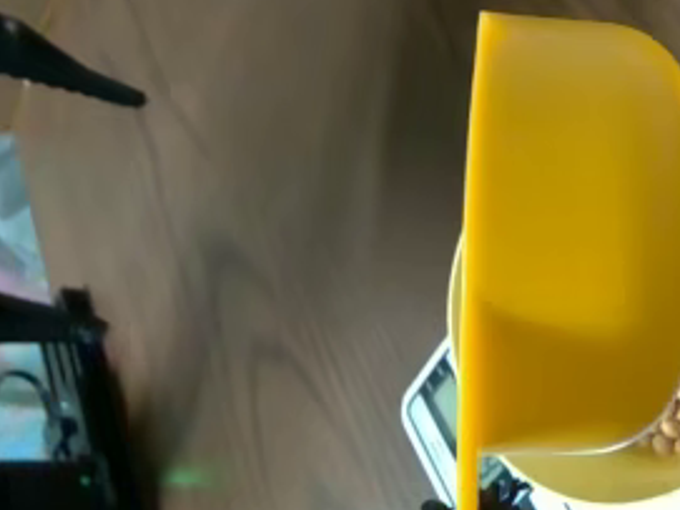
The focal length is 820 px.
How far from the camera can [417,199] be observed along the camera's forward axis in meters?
0.42

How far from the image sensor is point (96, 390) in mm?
656

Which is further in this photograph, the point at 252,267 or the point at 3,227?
the point at 3,227

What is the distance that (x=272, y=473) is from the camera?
47.7 cm

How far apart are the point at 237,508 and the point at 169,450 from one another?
3.77 inches

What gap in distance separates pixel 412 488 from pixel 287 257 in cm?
17.4

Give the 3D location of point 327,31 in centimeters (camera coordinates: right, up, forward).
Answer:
(-0.5, 13.6, 50.9)

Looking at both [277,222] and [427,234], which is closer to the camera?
[427,234]

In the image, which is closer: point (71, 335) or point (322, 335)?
point (71, 335)

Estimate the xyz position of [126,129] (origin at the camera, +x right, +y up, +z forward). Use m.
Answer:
(-0.178, 0.106, 0.728)

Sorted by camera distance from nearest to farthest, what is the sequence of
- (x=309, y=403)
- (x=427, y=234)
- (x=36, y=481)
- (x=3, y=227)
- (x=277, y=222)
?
(x=427, y=234)
(x=309, y=403)
(x=277, y=222)
(x=36, y=481)
(x=3, y=227)

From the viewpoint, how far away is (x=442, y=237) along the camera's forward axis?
0.40 metres

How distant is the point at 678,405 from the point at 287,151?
332 mm

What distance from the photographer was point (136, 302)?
0.66 meters

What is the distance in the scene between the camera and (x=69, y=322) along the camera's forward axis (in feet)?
1.18

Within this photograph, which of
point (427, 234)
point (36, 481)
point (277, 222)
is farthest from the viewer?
point (36, 481)

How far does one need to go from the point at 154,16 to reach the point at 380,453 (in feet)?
1.53

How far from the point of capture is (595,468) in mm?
233

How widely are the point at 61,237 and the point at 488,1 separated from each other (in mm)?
533

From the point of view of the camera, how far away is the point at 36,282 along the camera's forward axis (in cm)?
117.5

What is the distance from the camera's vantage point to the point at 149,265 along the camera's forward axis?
0.65m

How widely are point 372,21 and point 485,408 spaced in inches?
16.28

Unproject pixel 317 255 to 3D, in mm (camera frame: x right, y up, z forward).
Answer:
(-11, 0, 479)
